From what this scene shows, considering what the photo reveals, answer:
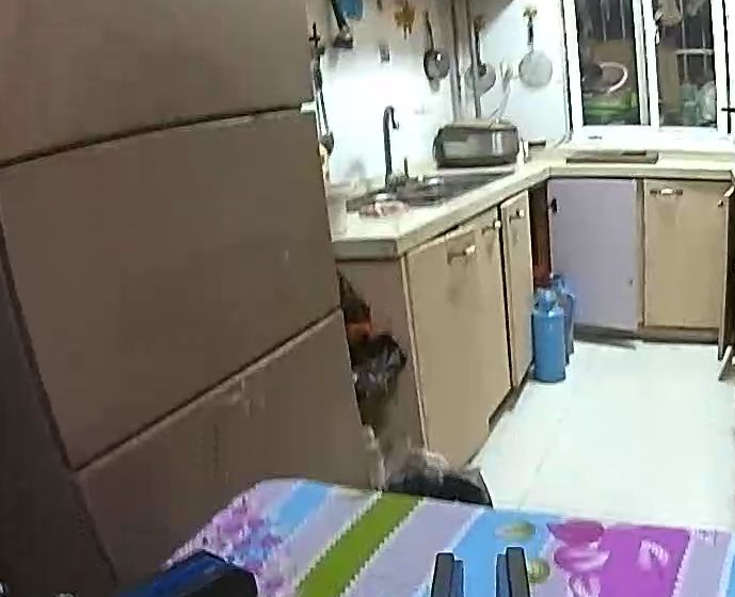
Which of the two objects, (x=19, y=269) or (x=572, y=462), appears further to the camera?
(x=572, y=462)

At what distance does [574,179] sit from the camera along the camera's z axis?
8.765 ft

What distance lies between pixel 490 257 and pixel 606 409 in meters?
0.72

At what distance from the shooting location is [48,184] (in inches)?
25.90

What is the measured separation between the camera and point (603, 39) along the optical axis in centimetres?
295.2

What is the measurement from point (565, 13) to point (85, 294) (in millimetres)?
2888

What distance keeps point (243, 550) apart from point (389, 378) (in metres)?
1.01

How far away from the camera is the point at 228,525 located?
2.047ft

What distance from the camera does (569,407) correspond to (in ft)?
7.48

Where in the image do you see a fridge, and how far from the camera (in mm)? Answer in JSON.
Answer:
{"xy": [138, 98], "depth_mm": 750}

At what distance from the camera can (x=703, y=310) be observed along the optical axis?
2532mm

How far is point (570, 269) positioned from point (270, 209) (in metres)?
2.07

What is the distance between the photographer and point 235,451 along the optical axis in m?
0.91

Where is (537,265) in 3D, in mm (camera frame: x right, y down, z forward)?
(716, -146, 2739)

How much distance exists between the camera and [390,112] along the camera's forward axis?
237.4cm

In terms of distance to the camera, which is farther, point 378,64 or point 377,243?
point 378,64

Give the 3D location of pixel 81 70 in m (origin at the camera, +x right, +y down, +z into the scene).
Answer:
(-0.333, -0.268, 0.676)

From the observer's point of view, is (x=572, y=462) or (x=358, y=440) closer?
(x=358, y=440)
